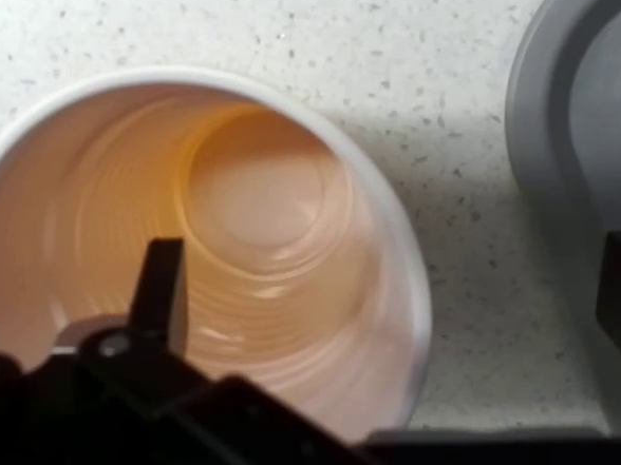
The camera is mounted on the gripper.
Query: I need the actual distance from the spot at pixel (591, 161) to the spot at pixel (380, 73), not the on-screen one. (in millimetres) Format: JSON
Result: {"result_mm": 70}
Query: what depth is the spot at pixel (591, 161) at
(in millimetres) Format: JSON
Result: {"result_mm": 243}
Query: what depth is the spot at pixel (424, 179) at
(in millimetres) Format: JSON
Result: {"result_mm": 252}
